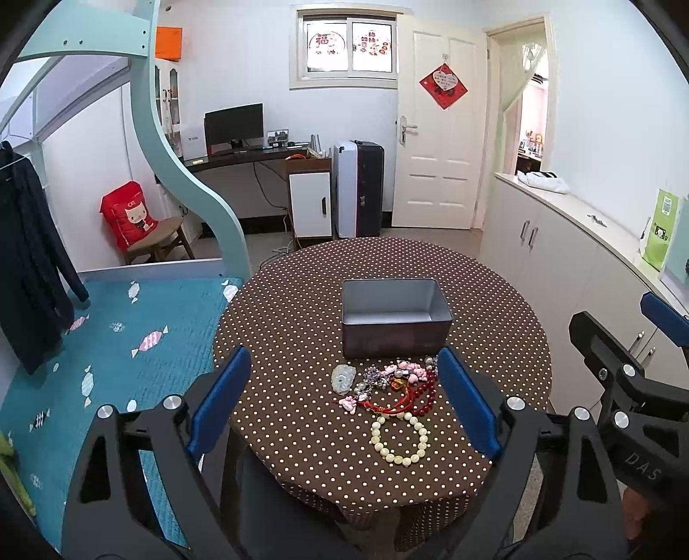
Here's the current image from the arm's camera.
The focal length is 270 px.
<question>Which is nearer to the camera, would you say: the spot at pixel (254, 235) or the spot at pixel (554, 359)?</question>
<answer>The spot at pixel (554, 359), I think.</answer>
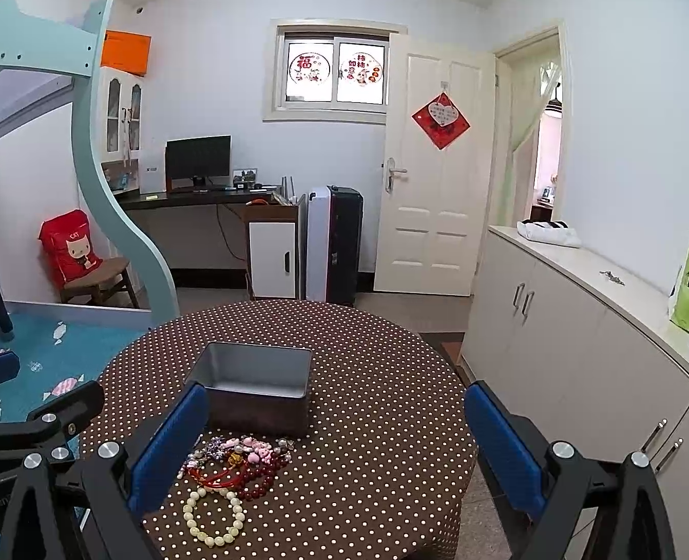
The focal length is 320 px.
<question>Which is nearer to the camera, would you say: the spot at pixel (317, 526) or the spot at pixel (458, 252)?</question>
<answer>The spot at pixel (317, 526), I think.</answer>
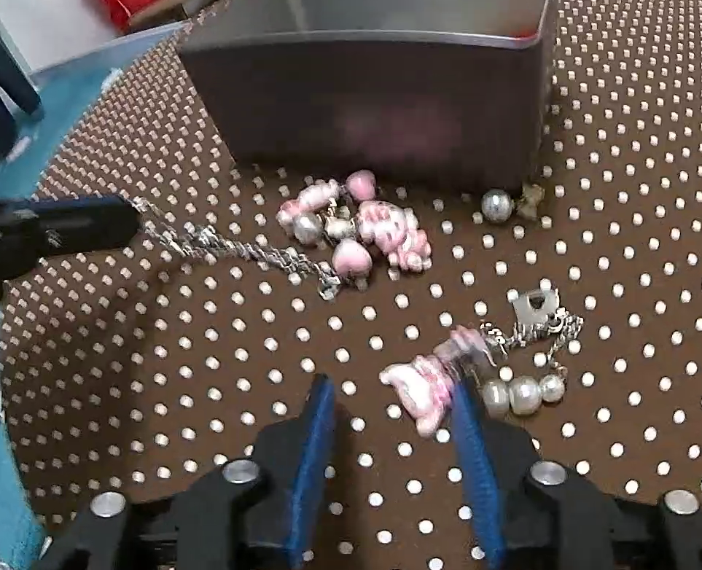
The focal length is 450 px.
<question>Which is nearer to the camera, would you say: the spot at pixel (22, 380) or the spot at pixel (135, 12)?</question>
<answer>The spot at pixel (22, 380), I think.</answer>
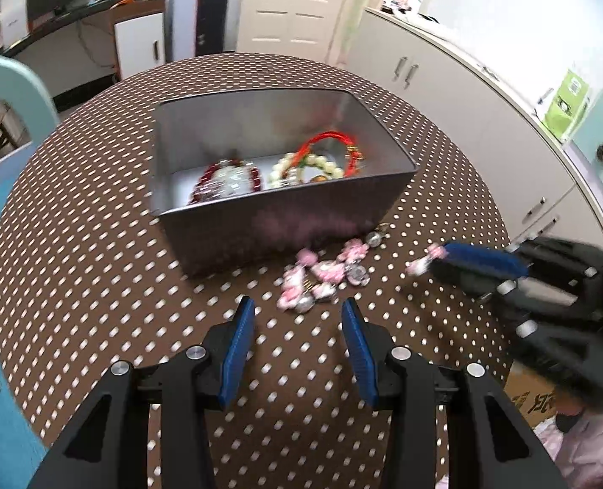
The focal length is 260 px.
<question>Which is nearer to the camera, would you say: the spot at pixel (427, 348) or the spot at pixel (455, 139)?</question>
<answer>The spot at pixel (427, 348), I think.</answer>
